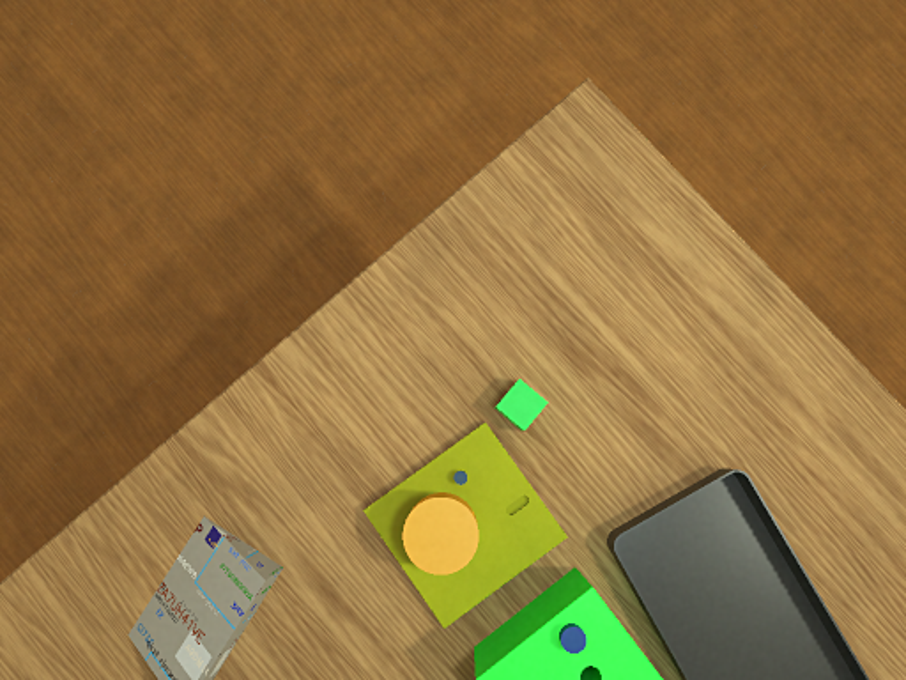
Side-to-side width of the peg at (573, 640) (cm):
1.6 cm
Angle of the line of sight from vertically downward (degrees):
7 deg
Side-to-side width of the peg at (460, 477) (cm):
1.0 cm
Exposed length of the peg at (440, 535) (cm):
4.4 cm
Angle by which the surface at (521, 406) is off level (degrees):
0 deg
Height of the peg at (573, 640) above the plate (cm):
0.9 cm
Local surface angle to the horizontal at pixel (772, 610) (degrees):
0 deg
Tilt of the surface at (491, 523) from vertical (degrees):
90 deg
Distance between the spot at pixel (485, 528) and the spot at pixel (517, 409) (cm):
8.9 cm
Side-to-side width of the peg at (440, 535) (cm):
5.1 cm
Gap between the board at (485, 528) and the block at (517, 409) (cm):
1.3 cm
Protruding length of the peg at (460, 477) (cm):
0.8 cm
